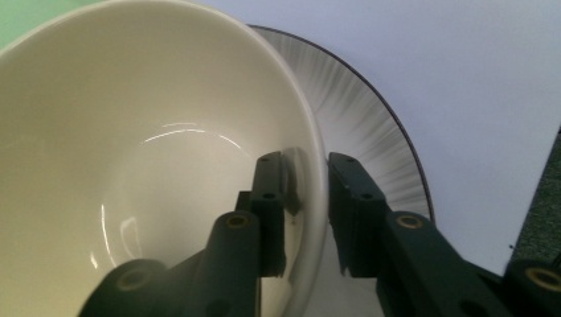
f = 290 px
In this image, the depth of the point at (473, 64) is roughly 140 mm.
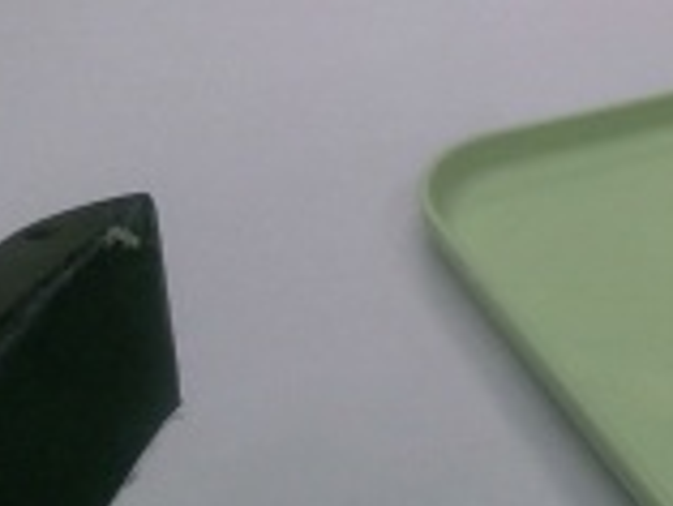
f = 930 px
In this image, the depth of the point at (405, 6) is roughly 395 mm.
